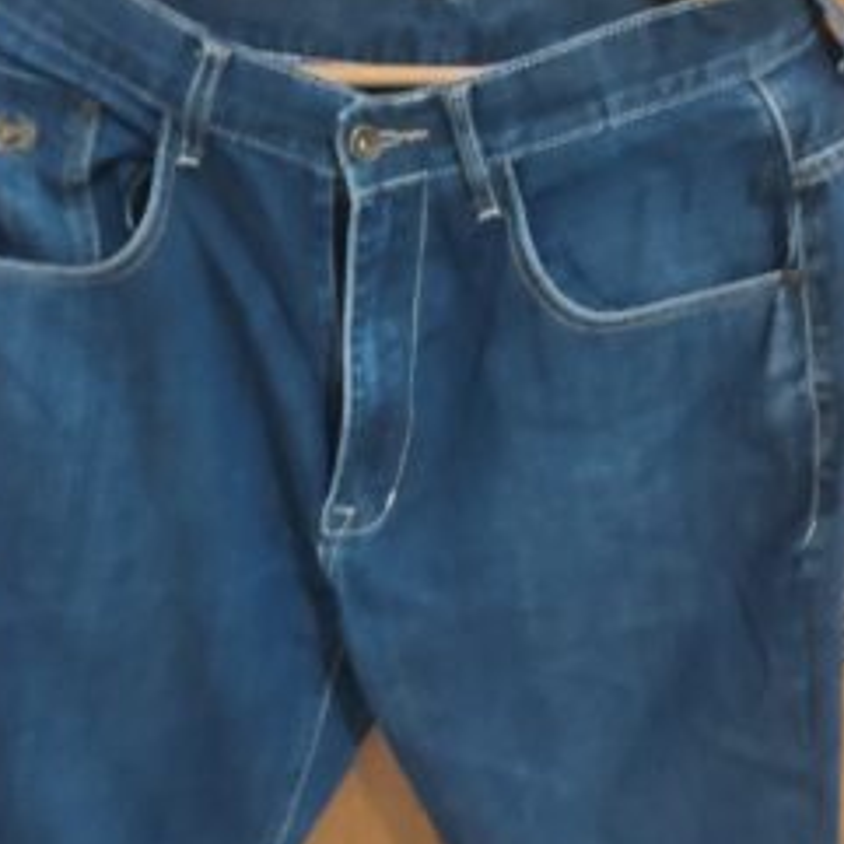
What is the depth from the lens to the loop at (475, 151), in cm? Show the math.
Edge pixels: (455, 82), (487, 222)
Real size parallel to the image plane ≈ 6.3 cm
Apparent size = √((487 − 455)² + (222 − 82)²) = 144 px
Focal length ≈ 1290 px
Depth = focal length × real size ÷ apparent size = 1290 × 6.3 ÷ 144 = 56.4 cm
